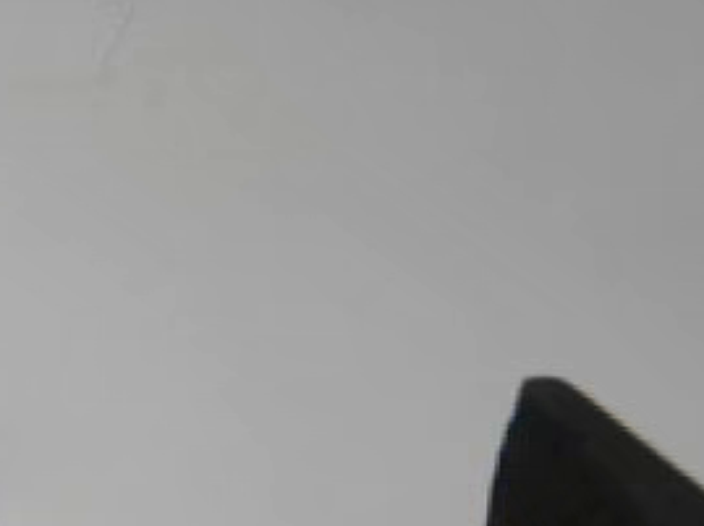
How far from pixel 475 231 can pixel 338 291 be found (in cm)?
4.9

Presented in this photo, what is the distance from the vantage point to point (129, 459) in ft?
1.160

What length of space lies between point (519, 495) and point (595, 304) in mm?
285

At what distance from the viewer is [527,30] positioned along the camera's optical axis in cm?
46.2

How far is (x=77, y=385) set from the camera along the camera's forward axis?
0.365 m

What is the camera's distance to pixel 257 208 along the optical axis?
1.338 feet

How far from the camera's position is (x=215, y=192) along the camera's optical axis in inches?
16.14

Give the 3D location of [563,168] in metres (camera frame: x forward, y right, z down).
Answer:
(0.427, 0.067, -0.031)

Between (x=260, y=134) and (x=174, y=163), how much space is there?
31 millimetres

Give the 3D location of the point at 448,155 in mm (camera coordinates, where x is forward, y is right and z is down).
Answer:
(426, 31, -35)

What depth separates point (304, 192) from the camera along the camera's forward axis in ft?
1.355

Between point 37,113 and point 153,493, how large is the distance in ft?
0.476

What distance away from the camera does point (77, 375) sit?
0.367 meters

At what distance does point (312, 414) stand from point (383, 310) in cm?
4.2

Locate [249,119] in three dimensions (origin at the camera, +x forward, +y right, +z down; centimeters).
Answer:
(42.9, -3.4, -4.8)

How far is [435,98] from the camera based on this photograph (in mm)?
441

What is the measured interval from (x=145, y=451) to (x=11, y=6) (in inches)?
7.32

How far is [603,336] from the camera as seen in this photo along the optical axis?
39.1 cm
